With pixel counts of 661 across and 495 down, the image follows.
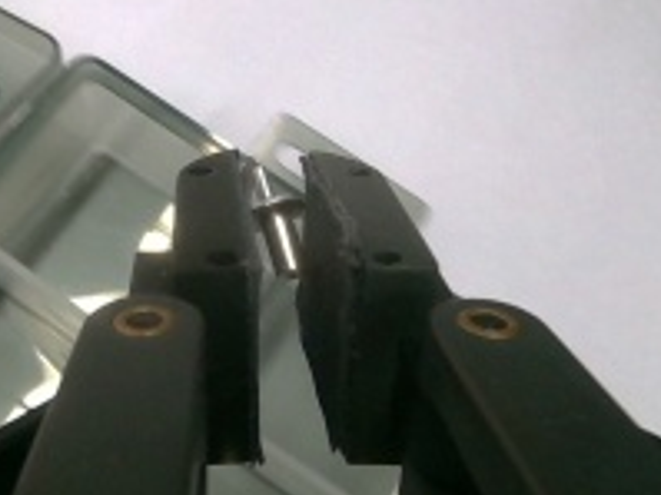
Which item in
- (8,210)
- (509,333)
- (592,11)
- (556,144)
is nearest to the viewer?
(509,333)

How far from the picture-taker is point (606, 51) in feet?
0.809

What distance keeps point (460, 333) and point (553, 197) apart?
151mm

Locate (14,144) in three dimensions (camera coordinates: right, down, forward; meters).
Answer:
(-0.071, -0.023, 0.156)

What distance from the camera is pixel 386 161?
0.214 m

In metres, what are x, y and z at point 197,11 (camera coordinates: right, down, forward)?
(-0.041, -0.071, 0.218)

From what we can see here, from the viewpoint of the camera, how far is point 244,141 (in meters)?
0.206

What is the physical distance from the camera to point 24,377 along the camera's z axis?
170 millimetres

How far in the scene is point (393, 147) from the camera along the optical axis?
0.216 metres

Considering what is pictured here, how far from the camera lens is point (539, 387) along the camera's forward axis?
74 mm

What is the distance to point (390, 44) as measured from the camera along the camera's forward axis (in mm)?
229

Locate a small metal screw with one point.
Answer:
(274, 230)

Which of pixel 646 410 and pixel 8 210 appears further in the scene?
pixel 646 410

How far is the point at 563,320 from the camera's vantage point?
20.9 centimetres

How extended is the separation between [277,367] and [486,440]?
12.0 cm

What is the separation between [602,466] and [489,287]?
145 millimetres

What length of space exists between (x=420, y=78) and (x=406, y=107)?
0.039 ft

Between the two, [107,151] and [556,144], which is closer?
[107,151]
